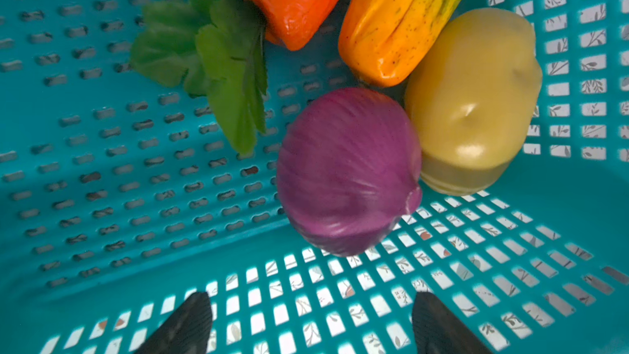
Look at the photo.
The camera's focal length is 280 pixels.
Between saying the potato is on the photo's right and saying it is on the photo's left, which is accurate, the first or the second?
=> the first
Is the pixel column number of the potato higher than that of the image's centre column?
=> yes
